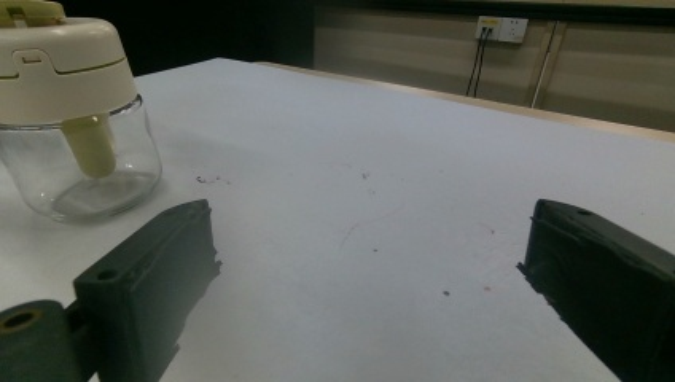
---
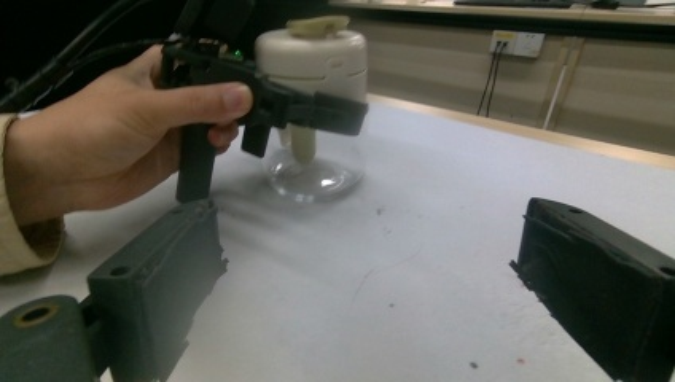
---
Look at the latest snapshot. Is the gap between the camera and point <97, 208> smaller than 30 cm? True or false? true
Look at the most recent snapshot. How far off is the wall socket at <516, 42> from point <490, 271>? About 133.3 cm.
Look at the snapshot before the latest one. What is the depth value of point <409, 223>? Maybe 22.6 cm.
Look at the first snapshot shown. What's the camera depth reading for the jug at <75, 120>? About 20.2 cm.
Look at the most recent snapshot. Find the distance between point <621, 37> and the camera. Looks like 110.4 cm.
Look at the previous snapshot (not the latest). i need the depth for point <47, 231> Roughly 22.2 cm from the viewpoint.
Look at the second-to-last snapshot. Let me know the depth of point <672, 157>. About 30.4 cm.
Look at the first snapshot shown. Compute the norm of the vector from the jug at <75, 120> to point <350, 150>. Roughly 20.4 cm.
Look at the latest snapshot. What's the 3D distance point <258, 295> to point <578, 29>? I get 141.0 cm.
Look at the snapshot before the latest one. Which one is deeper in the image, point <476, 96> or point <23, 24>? It's point <476, 96>.
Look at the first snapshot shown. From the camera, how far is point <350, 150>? About 31.9 cm from the camera.
